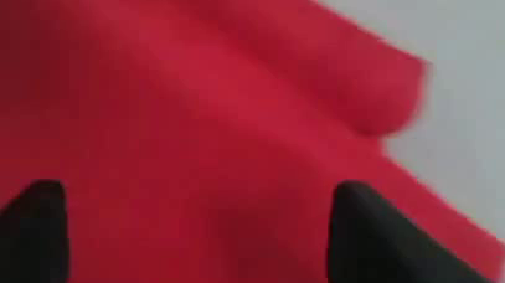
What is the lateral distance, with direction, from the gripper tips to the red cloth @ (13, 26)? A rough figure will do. 7 cm to the left
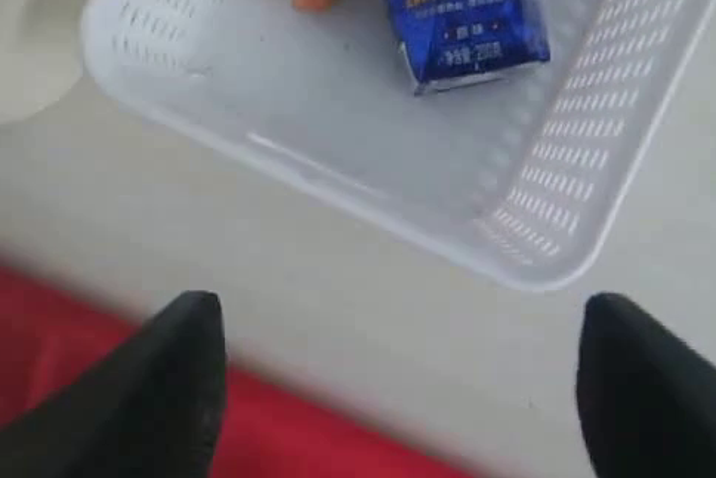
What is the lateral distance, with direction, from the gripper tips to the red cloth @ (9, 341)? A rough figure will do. 14 cm to the left
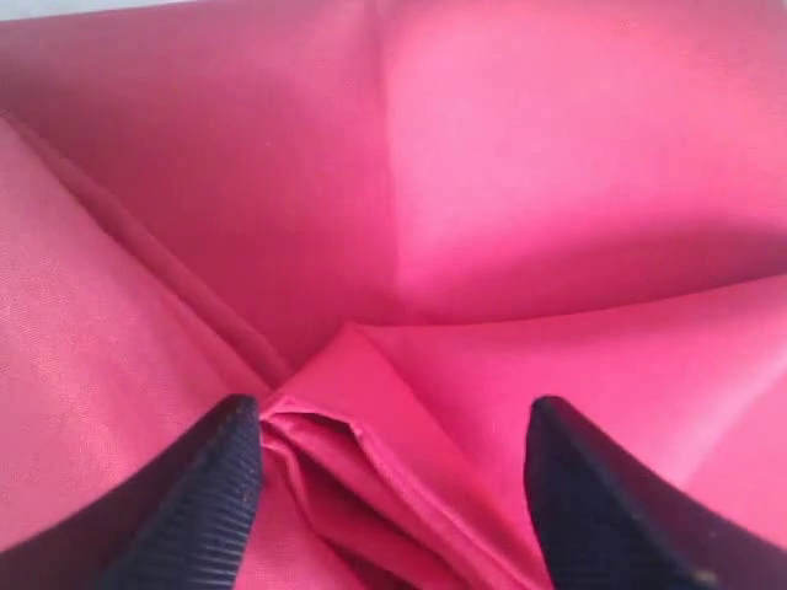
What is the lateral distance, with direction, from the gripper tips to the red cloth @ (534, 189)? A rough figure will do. 5 cm to the right
